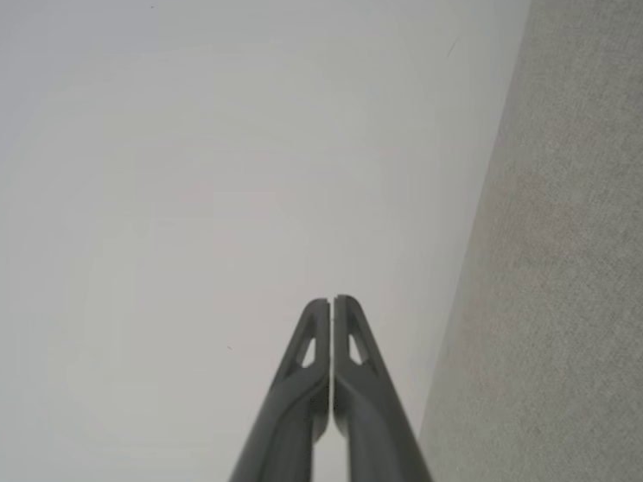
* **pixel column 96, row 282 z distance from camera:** 0.694 m
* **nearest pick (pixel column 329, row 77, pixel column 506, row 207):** Pixel column 506, row 207
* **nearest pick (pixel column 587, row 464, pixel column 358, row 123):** Pixel column 587, row 464
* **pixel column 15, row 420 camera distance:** 0.903 m
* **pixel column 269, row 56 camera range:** 0.527 m
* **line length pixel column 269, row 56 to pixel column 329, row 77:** 0.079 m
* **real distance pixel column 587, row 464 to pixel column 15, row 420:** 1.077 m
